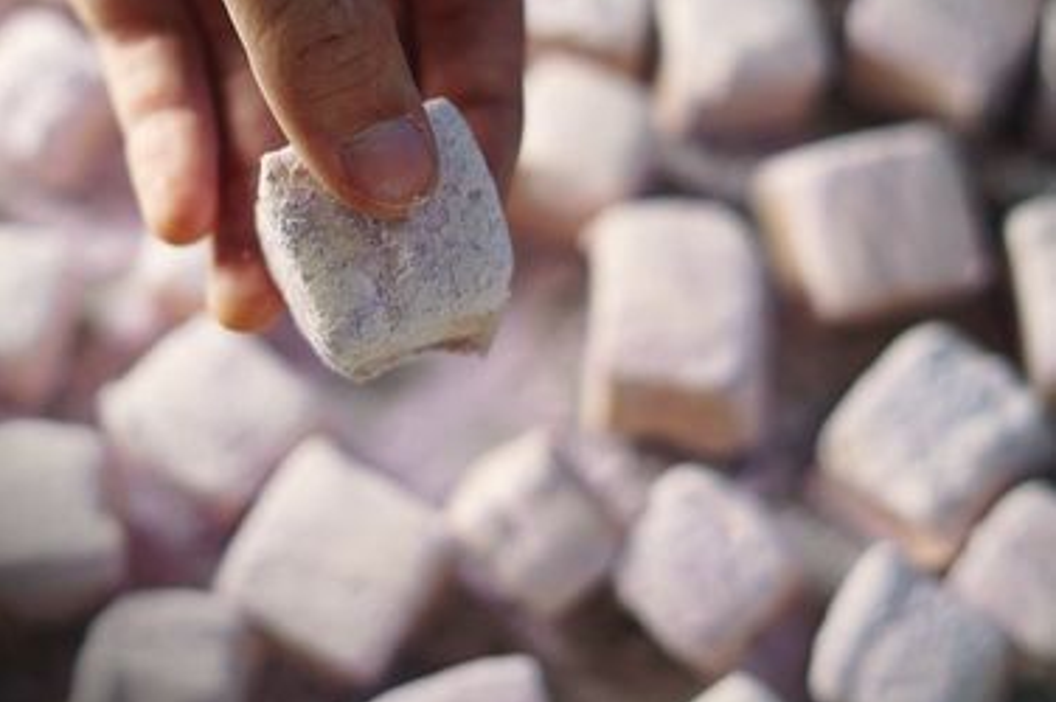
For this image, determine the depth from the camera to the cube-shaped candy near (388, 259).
Approximately 47.8 centimeters.

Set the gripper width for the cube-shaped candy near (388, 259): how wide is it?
3.4 centimeters or so.

